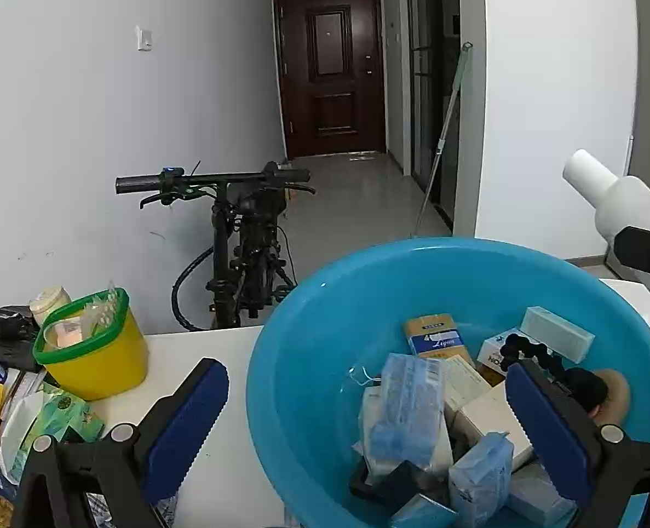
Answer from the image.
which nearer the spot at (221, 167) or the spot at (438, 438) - the spot at (438, 438)
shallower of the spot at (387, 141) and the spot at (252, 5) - the spot at (252, 5)
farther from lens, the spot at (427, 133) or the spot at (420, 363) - the spot at (427, 133)
